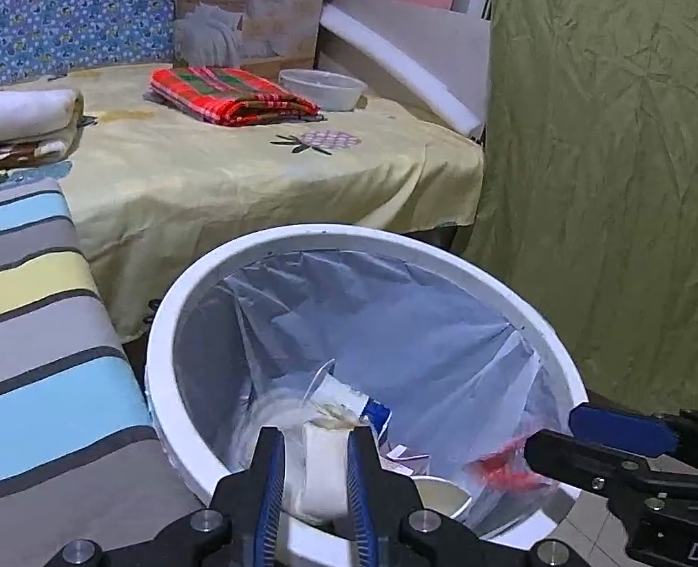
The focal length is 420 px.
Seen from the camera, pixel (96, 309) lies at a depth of 0.196 meters.
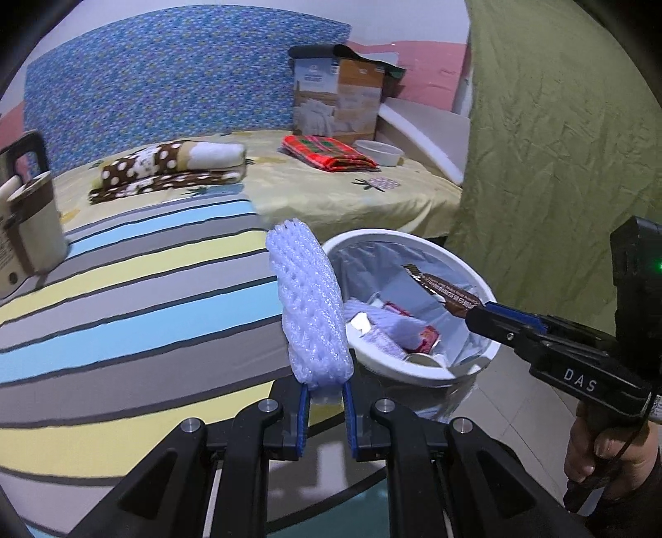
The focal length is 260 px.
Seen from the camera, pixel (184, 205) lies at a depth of 0.353 meters.
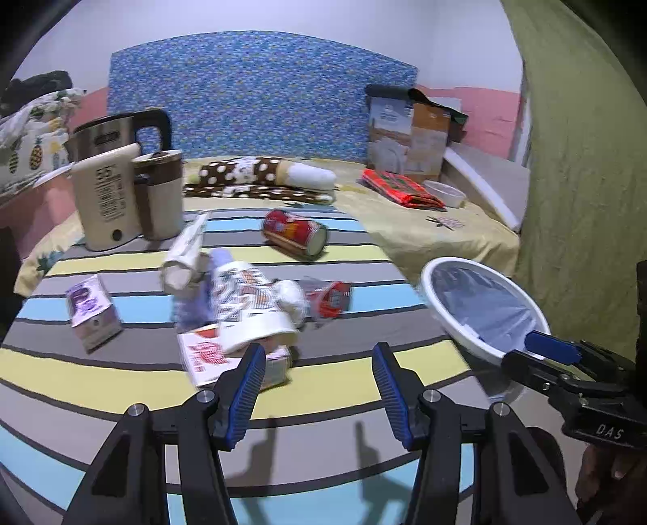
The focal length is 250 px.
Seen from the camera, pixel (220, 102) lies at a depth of 1.014 meters.
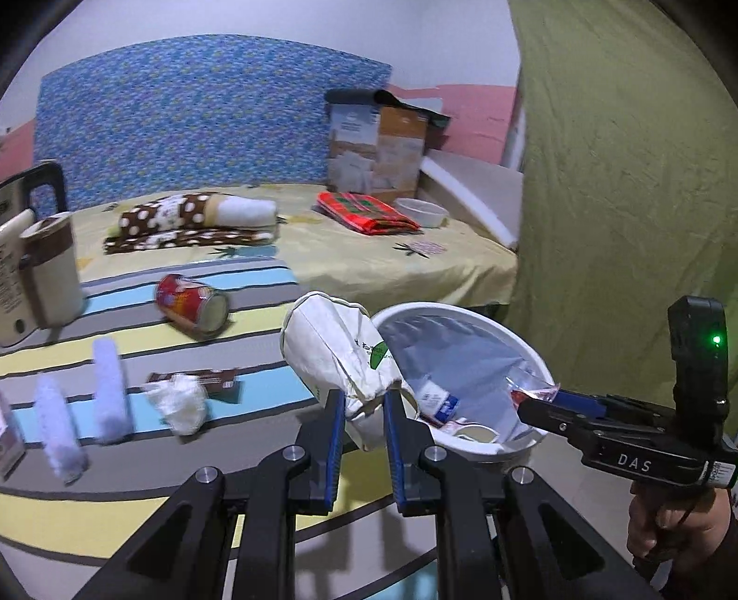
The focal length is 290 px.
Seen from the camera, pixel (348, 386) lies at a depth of 0.124 meters.
